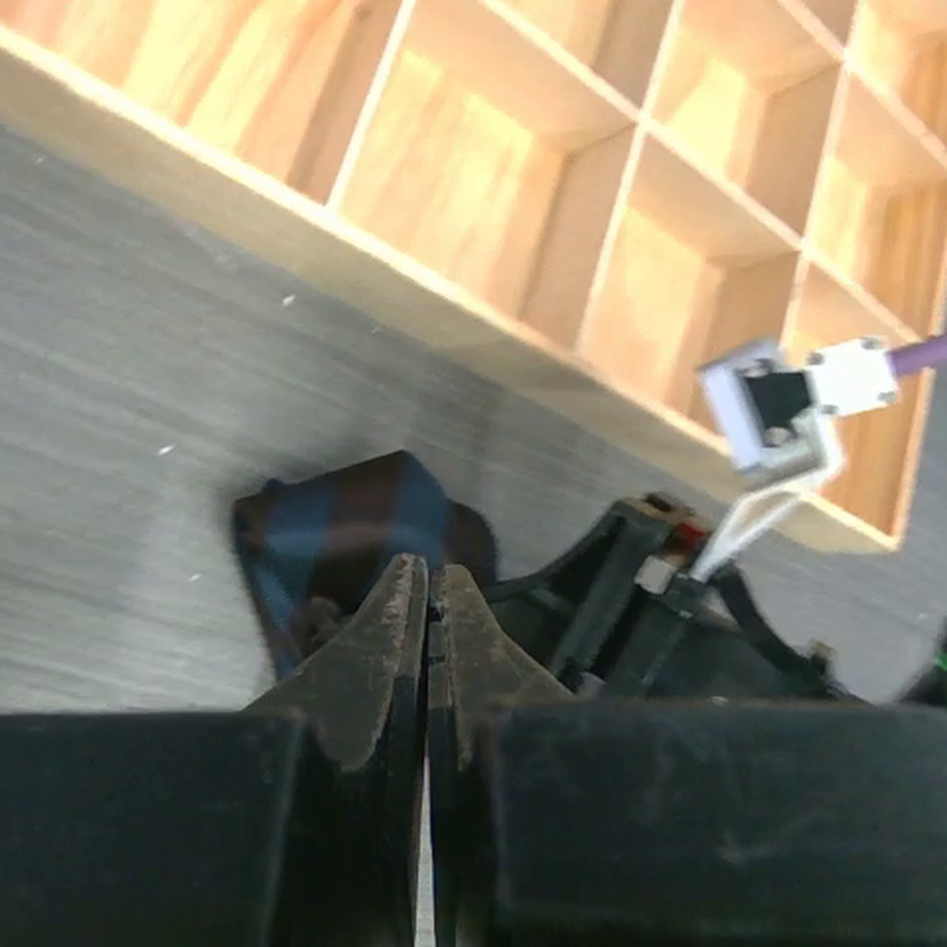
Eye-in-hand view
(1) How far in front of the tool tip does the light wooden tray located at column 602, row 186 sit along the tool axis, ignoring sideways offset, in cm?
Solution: 23.7 centimetres
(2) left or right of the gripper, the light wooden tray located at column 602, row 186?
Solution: right
